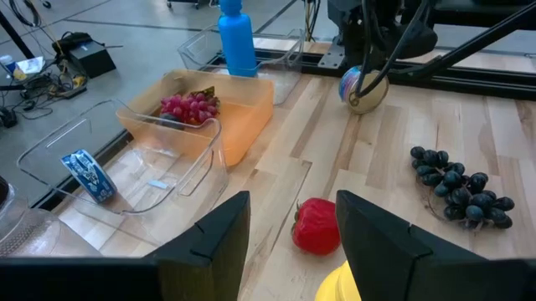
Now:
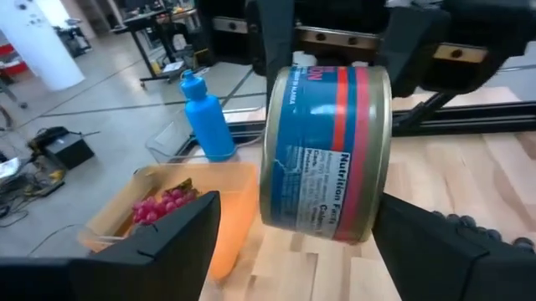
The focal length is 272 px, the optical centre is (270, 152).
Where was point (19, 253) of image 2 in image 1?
[45, 145]
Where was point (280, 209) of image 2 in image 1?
moved
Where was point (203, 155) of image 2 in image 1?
[227, 70]
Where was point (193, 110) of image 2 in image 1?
[225, 25]
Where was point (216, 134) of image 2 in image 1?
[243, 50]
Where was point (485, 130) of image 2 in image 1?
[490, 93]
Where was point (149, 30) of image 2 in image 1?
out of view
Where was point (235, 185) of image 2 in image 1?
[252, 99]
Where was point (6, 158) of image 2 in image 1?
[32, 55]
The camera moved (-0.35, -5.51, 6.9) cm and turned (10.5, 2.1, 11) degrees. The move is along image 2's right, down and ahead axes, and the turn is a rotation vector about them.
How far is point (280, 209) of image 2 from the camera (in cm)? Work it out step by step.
Match in image 1: it moved, so can't triangulate
Estimated depth ≈ 11.0 cm
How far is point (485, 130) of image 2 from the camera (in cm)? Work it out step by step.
Match in image 1: (490, 93)
Lens distortion: small
With the camera's turn undone = (490, 93) rotated by (-10.5, -2.1, -11) degrees = (457, 107)
Shift in x = 457 - 485 = -28 px
Pixels from centre = 457 - 270 = 187 px
Depth = (focal length × move right - pixels from centre × move ahead) / shift = (272 × (-0.35) - 187 × 6.9) / (-28) = (-95.2 - 1290.3) / (-28) = -1385.5 / (-28) = 49.5 cm
